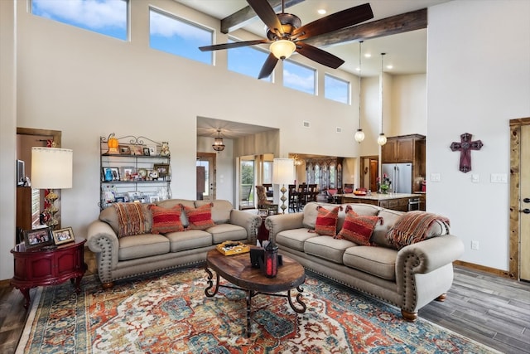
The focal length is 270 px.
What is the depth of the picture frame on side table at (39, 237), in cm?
279.1
